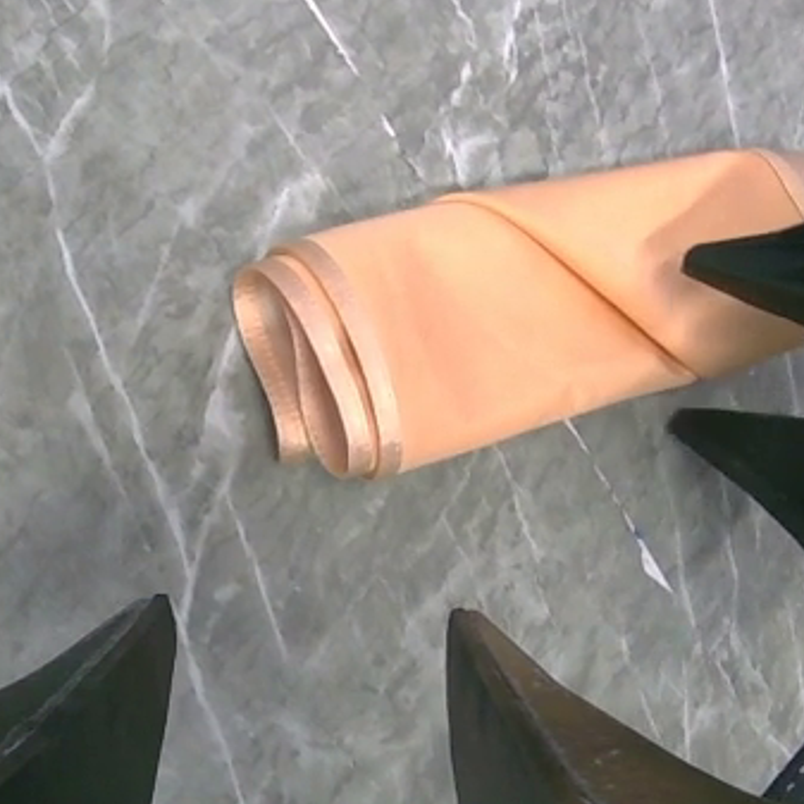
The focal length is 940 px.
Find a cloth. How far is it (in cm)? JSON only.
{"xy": [413, 337], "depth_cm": 29.1}
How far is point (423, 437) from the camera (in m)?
0.291
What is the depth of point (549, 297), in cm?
32.3
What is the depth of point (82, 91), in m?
0.285
